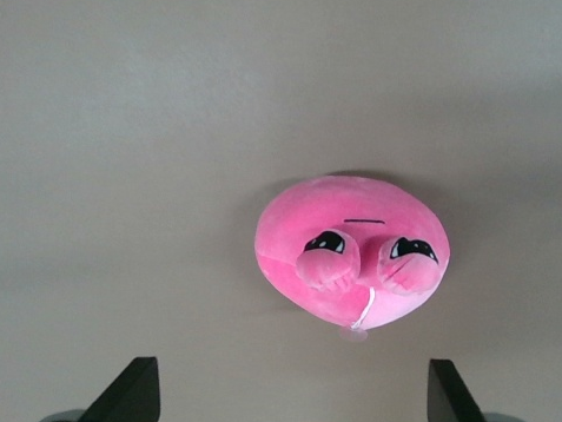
Tell me the horizontal and vertical moves to align the end effector with the pink toy at pixel <350, 246>. Report lengths in centimetres. Leave out the unit. Positive means right and down.
3.2, -2.0
In the direction the gripper is pointing, how far off is the pink toy at pixel <350, 246> (centimetres)? Leave out the unit.
19.3
